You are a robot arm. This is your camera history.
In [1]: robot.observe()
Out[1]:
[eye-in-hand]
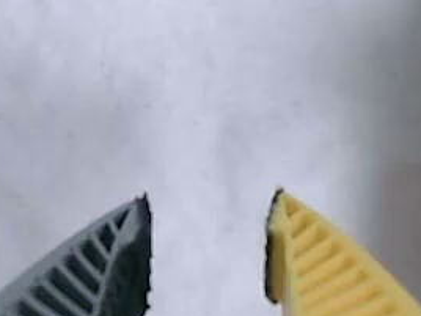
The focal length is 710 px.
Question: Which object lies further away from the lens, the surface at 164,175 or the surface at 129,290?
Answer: The surface at 164,175

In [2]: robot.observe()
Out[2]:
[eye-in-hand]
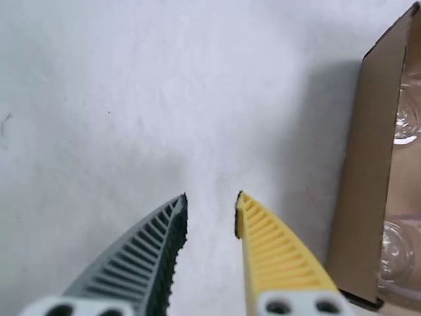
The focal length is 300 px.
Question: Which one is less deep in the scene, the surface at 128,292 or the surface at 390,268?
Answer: The surface at 128,292

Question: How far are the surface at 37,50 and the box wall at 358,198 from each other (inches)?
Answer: 8.2 in

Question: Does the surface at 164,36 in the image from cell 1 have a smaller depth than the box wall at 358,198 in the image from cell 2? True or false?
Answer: False

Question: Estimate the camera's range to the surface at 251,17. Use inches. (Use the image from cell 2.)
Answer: 7.9 in

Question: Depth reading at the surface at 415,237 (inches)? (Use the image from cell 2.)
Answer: 6.5 in

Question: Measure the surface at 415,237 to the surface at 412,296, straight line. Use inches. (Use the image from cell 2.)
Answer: 1.2 in

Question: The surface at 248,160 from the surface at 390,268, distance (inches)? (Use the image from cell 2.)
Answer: 3.8 in

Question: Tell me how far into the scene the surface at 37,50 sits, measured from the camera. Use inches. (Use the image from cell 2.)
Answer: 7.5 in

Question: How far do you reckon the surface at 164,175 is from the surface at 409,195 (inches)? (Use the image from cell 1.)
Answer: 2.4 in

